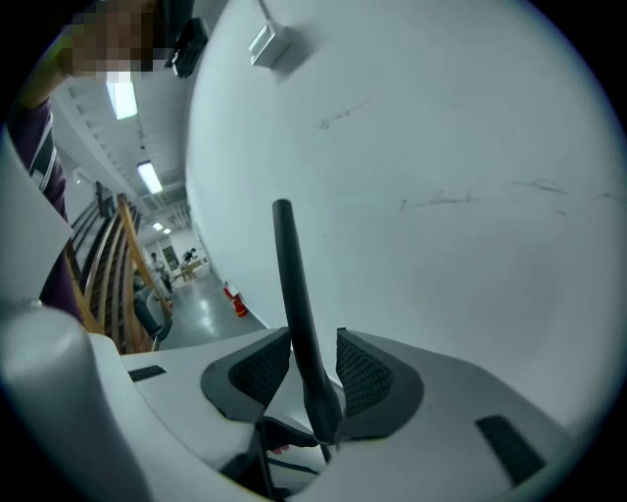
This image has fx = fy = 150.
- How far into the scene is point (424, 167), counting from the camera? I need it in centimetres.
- 13.7 centimetres
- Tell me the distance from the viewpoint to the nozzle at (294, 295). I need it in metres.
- 0.110 metres
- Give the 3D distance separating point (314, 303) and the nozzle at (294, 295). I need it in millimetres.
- 345 millimetres
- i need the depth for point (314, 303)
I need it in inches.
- 17.0 inches
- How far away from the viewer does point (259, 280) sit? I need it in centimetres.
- 76.3 centimetres
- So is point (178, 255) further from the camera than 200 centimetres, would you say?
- yes
